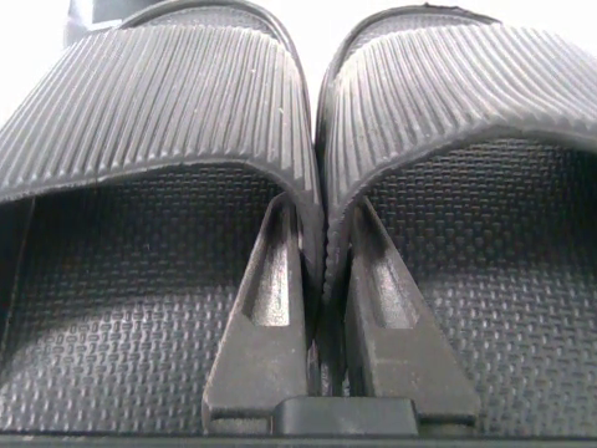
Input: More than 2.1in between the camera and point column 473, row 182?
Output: yes
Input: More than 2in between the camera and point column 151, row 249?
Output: yes
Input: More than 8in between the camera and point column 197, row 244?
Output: no
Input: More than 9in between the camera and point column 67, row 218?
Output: no
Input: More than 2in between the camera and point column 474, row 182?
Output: yes
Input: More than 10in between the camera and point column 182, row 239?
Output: no
